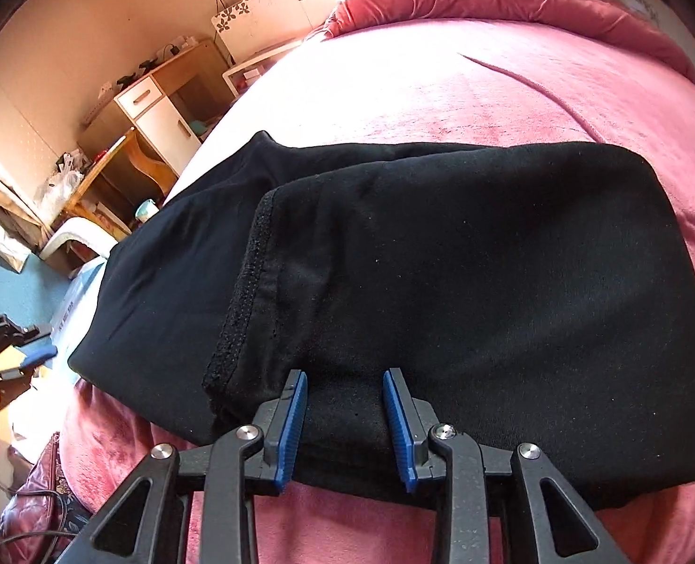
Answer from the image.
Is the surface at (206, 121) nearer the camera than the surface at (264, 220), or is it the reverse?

the surface at (264, 220)

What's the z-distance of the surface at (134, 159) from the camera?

about 95.9 cm

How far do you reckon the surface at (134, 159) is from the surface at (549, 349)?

about 147.5 cm

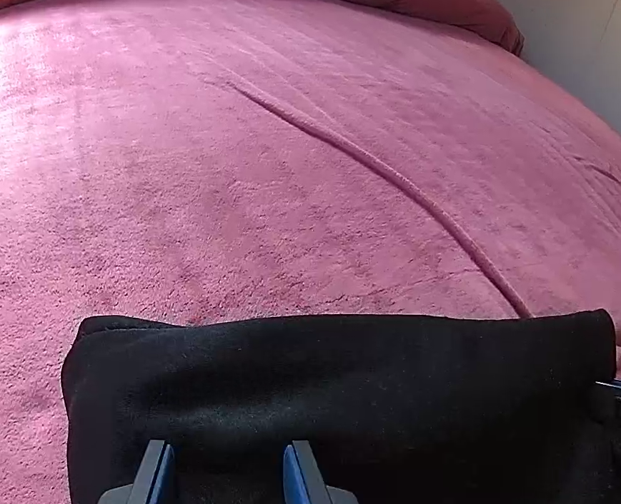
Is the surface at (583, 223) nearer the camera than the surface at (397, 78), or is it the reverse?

the surface at (583, 223)

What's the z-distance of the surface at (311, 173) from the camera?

about 33.0 cm

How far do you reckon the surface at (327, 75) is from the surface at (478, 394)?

about 43.6 cm

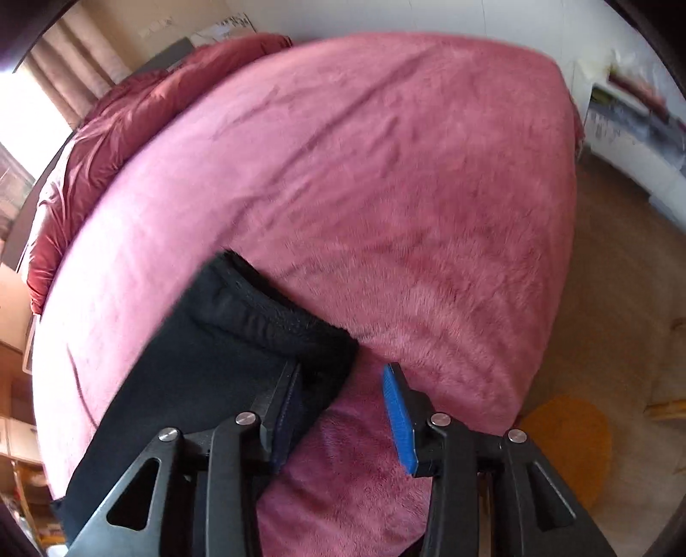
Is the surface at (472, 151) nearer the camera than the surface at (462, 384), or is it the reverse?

the surface at (462, 384)

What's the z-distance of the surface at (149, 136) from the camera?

about 64.7 cm

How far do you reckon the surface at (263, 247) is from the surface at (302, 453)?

about 16.3 cm

